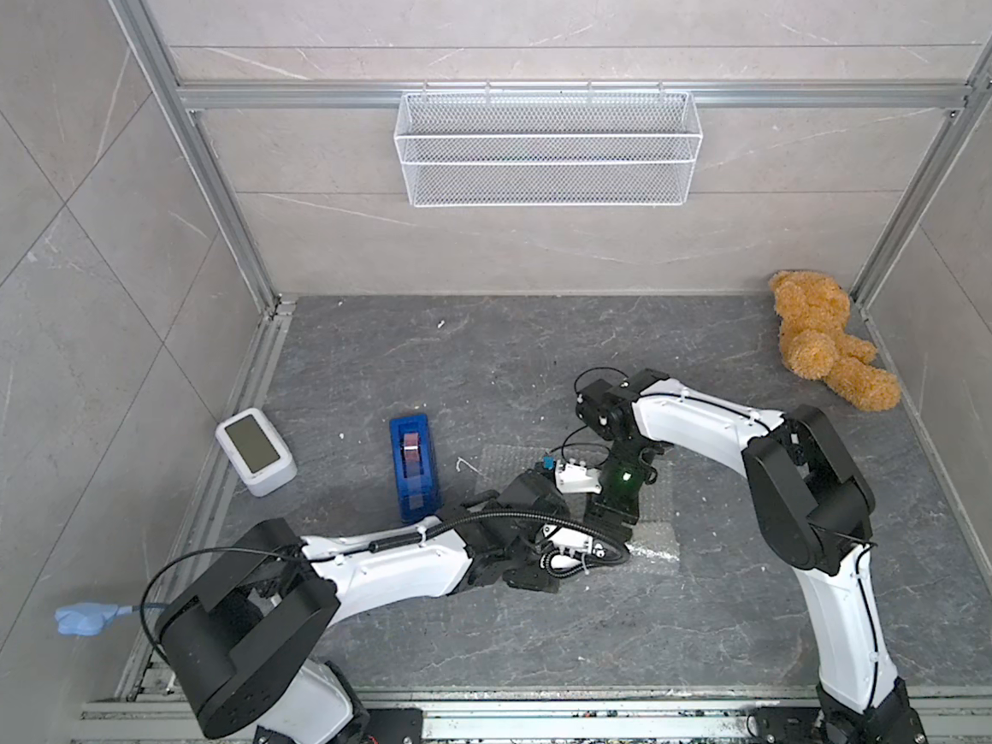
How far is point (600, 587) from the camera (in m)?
0.875
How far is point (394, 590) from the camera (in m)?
0.543
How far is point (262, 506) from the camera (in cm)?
95.3
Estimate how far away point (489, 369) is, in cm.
112.5
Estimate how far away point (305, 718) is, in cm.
58.2
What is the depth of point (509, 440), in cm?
102.9
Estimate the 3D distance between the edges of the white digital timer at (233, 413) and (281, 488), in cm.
15.3
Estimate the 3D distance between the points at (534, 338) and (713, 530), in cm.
46.7
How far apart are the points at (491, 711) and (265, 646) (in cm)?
45.0
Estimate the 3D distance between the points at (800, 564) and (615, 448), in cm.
29.2
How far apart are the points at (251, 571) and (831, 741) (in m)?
0.628
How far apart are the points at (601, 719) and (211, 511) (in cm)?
65.4
